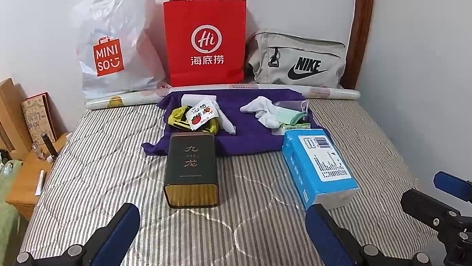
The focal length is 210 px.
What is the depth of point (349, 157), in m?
0.427
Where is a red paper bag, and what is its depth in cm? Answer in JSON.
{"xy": [206, 39], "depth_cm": 53.9}
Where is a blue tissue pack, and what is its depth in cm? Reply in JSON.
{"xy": [318, 167], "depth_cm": 32.0}
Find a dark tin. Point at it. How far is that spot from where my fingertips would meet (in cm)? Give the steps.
Where the fingertips would meet: at (222, 201), depth ≈ 13.1 cm
Dark tin: at (192, 171), depth ≈ 30.8 cm
Forward = object depth - fingertip depth = 30.8 - 13.1 = 17.7 cm
Right of the fingertips ≈ -4.5 cm
Down from the fingertips ≈ 0.2 cm
Total distance = sqrt(forward^2 + right^2 + down^2) = sqrt(17.7^2 + (-4.5)^2 + 0.2^2) = 18.3 cm
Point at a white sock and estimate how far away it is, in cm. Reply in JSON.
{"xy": [262, 110], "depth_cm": 47.3}
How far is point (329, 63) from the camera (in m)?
0.591
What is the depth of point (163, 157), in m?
0.418
